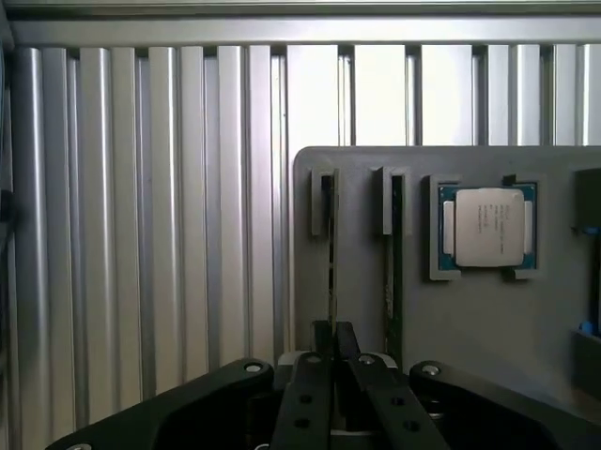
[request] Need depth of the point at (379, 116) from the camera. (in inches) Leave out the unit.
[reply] 8.6
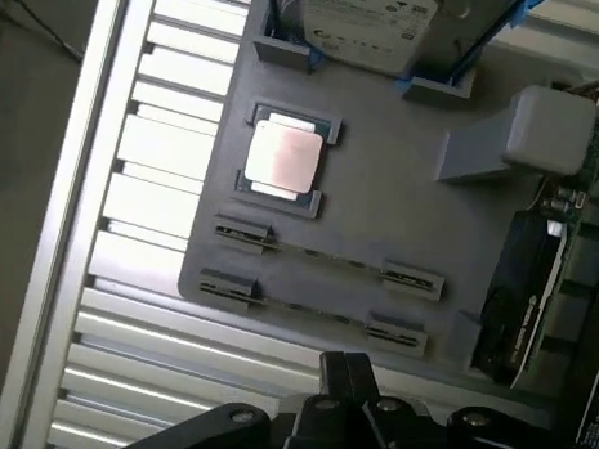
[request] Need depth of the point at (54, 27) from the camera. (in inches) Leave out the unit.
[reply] 47.1
